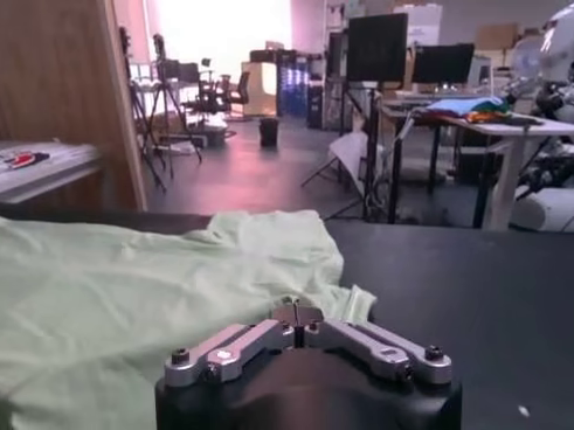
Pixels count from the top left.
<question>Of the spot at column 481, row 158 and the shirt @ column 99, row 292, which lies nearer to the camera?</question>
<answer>the shirt @ column 99, row 292</answer>
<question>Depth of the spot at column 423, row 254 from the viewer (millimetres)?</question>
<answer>476 mm</answer>
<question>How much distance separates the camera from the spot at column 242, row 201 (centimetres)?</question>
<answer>319.2 cm</answer>
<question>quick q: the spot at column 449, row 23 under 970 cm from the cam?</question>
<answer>yes</answer>
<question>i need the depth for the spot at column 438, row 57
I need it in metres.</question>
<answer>3.575 m</answer>
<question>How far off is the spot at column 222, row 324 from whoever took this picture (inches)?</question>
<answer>13.6 in</answer>
